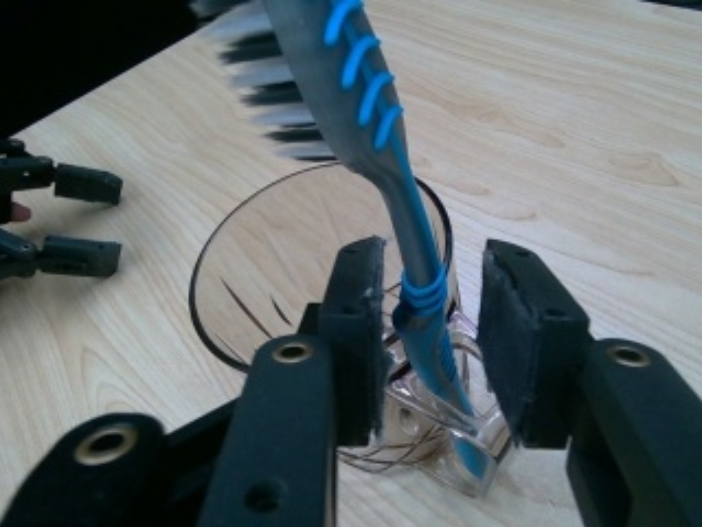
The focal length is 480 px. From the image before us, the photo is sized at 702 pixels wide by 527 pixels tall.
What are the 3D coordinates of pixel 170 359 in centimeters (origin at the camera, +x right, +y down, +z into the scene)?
(-9.4, 5.0, 25.9)

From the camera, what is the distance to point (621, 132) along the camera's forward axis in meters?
0.273

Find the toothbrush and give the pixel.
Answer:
(411, 236)

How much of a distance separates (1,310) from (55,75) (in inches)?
17.01

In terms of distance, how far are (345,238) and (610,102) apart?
0.724 ft

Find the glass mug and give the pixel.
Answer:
(292,286)

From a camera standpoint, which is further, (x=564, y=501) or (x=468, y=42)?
(x=468, y=42)

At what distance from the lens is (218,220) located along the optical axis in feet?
1.063

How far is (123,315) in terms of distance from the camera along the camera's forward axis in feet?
0.951

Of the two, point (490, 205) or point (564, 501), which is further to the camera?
point (490, 205)

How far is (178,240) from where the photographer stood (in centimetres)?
32.2

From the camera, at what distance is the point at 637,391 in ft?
0.195

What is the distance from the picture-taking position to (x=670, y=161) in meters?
0.250

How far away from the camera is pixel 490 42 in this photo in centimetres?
37.3

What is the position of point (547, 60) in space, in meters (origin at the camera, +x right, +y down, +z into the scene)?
(0.144, -0.149, 0.337)

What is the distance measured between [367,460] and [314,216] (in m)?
0.100

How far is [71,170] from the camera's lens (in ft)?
1.119

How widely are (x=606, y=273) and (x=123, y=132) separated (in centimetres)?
40.4
